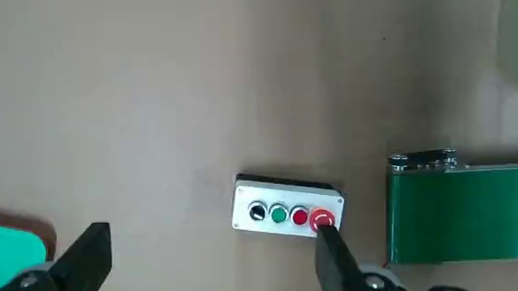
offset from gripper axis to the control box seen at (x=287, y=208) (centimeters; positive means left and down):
[-8.4, 14.1]
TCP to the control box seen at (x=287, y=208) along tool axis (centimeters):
37.2
